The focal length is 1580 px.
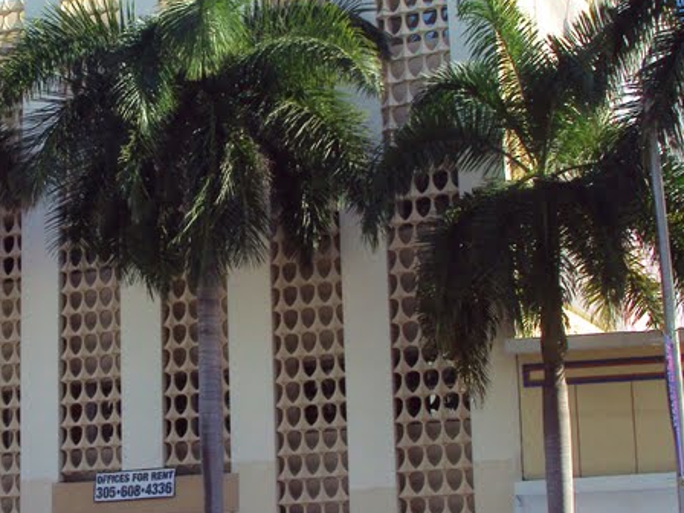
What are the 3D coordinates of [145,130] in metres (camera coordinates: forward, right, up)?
(24.71, -3.09, 1.99)

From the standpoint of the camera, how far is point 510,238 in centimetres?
2321

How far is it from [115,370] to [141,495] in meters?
2.57

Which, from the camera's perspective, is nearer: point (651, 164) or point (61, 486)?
point (651, 164)

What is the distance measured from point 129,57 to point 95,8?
3465mm

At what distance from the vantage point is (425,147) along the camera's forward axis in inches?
957

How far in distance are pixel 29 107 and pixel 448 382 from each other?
403 inches

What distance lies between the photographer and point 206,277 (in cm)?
2565

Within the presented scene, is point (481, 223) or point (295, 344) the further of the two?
point (295, 344)

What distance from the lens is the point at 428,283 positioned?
950 inches

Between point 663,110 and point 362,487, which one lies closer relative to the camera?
point 663,110

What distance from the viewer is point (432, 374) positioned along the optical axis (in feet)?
89.6

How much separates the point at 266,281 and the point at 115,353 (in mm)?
3436

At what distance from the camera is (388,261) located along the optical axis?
27.8 m

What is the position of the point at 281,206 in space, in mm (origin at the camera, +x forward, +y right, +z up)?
(26626, -1017, 837)

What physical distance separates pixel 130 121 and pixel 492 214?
19.7ft

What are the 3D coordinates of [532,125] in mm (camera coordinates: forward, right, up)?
(24175, 2833, 1960)

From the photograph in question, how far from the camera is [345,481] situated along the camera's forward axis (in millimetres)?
27430

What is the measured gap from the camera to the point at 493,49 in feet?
80.9

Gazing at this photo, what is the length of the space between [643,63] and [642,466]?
286 inches

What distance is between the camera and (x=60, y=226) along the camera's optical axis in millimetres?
27749
